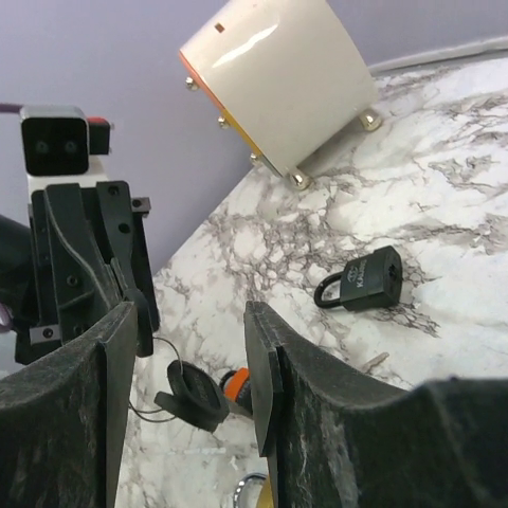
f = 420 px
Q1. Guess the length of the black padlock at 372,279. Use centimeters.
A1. 8.4 cm

